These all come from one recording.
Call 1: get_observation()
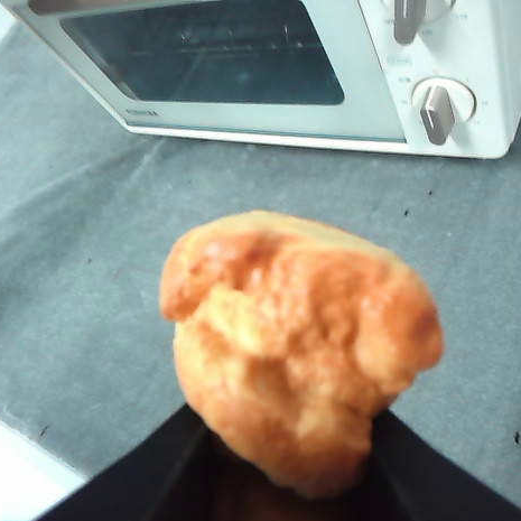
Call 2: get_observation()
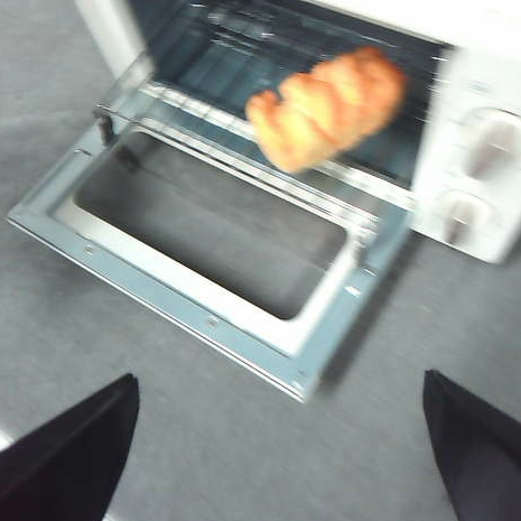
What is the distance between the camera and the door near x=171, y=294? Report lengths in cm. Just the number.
39.2
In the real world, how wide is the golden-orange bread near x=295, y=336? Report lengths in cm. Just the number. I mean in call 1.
4.6
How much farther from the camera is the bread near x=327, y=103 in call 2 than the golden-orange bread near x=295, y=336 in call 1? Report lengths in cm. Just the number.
25.8
